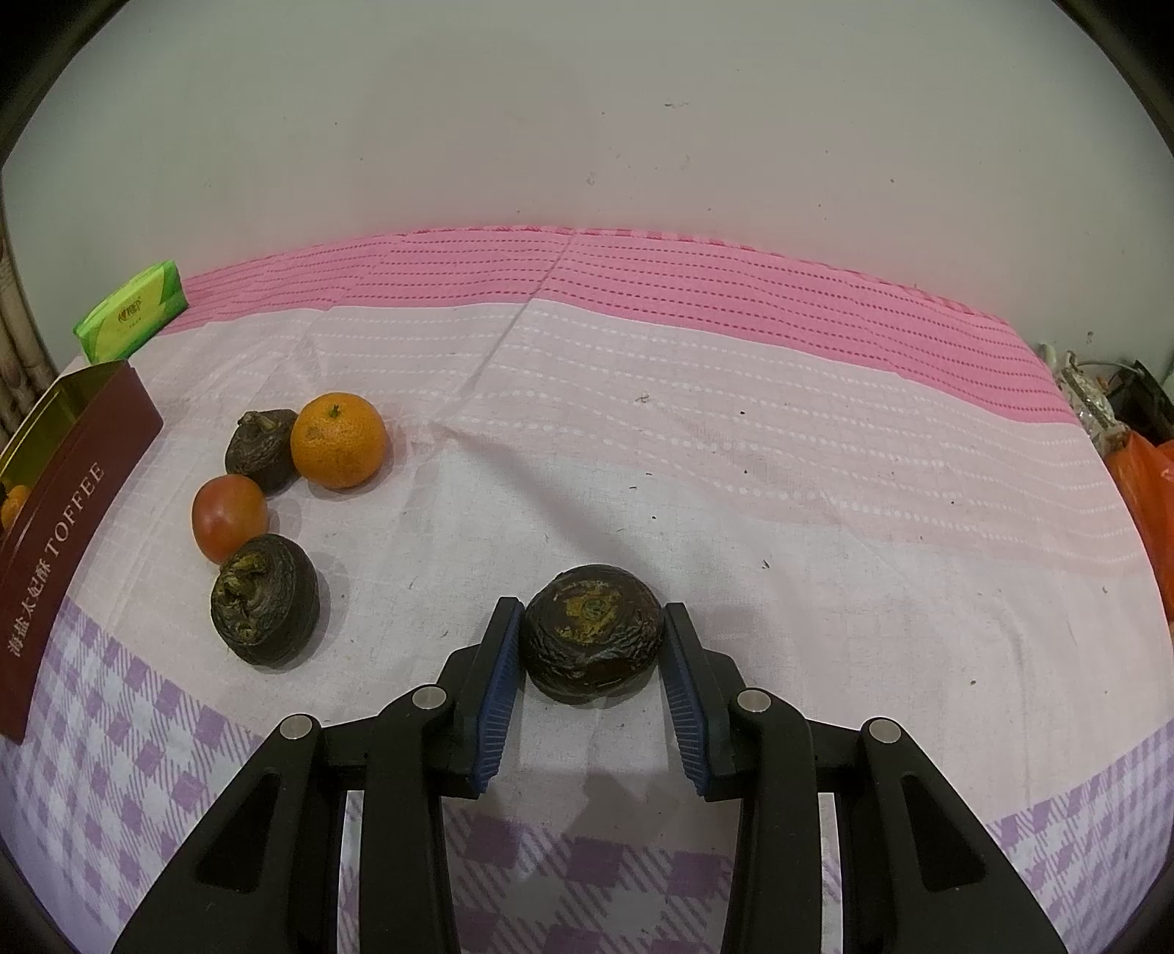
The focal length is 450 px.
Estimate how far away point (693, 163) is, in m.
0.28
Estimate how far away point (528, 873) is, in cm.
8.1
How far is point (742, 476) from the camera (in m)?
0.17
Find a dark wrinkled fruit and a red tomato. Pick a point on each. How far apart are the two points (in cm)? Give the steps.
Dark wrinkled fruit: pixel (593, 624), depth ≈ 10.3 cm
Red tomato: pixel (230, 511), depth ≈ 11.9 cm
Offset in the image plane ≈ 12.5 cm
Depth offset = 11.9 - 10.3 = 1.6 cm
Total distance = sqrt(offset in the image plane^2 + depth offset^2) = sqrt(12.5^2 + 1.6^2) = 12.6 cm
